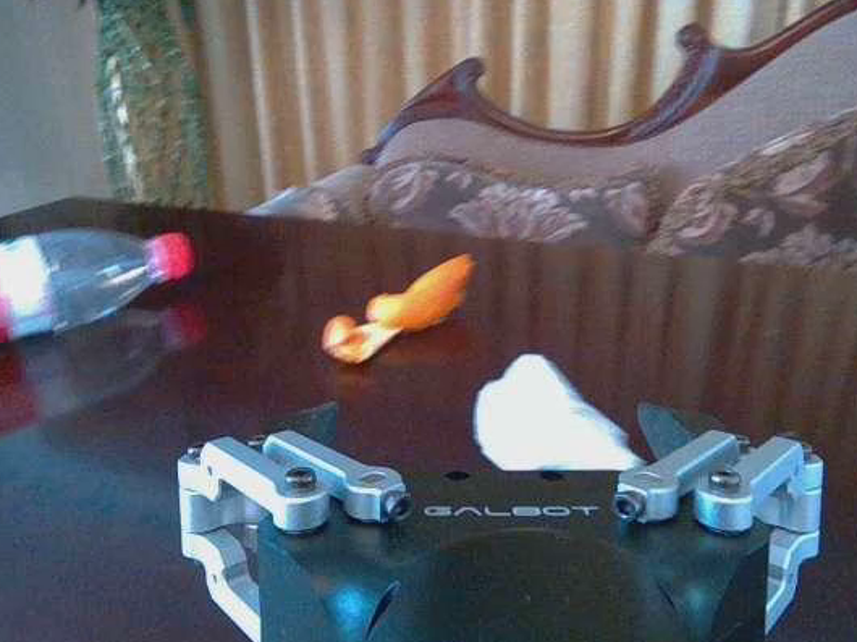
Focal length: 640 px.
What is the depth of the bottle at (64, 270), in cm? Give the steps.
True size ~ 6.3 cm
Endpoints: (58, 232), (74, 327)
Size in pixels = sqrt((74 - 58)**2 + (327 - 232)**2) = 96 px
Depth = focal length * true size / size in pixels = 640 * 6.3 / 96 = 42.0 cm
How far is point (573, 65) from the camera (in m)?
2.103
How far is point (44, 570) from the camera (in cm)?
23.5
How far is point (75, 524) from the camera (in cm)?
25.5
